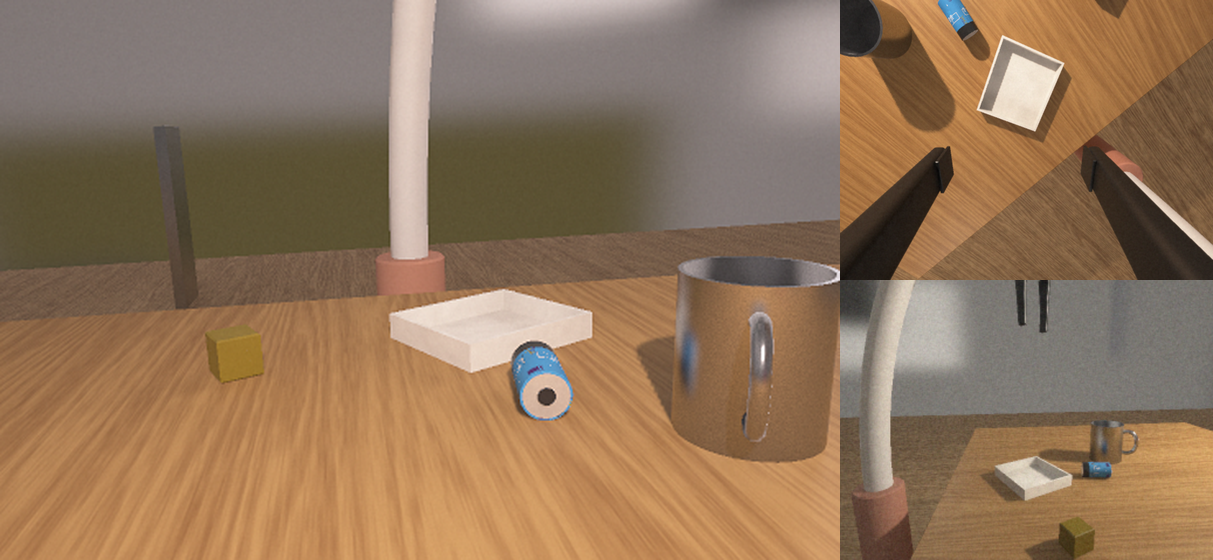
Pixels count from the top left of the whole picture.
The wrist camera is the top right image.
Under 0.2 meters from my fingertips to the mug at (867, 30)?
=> no
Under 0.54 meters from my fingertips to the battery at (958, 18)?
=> yes
